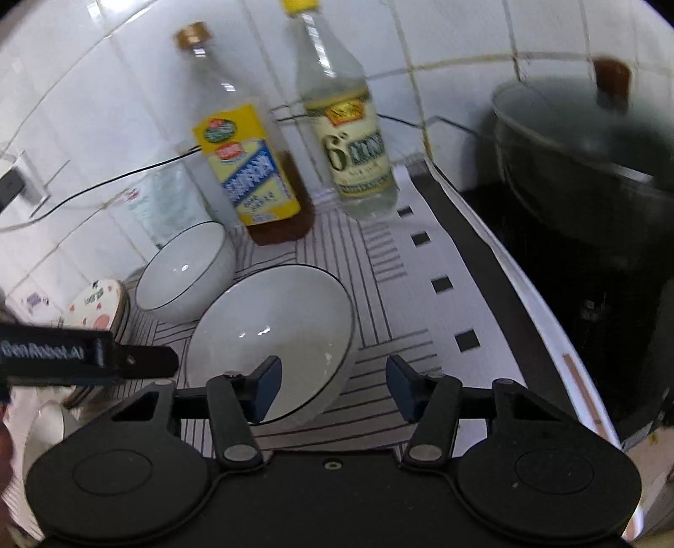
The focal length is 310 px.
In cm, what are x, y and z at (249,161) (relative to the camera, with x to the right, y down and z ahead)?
(-8.2, -12.7, 27.8)

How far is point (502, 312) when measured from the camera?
20.9 centimetres

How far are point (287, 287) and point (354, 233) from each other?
4.98 inches

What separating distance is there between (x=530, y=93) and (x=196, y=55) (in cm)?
34.0

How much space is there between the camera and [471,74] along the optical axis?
0.294 m

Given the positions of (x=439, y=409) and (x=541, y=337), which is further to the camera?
(x=541, y=337)

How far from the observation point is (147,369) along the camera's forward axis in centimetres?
12.6

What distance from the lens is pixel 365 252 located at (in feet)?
0.983

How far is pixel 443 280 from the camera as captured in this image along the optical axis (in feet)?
0.812

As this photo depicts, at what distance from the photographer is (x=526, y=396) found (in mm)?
75

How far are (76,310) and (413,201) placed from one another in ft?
1.628

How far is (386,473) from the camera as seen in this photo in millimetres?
52

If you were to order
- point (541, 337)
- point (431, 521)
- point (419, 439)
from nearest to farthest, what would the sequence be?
point (431, 521)
point (419, 439)
point (541, 337)

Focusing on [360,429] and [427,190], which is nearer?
[360,429]

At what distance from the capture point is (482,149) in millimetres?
367

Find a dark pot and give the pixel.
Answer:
[590,139]

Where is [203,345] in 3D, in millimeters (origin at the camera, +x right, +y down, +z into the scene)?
(-94, 39, 208)

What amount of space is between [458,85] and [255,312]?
0.353m
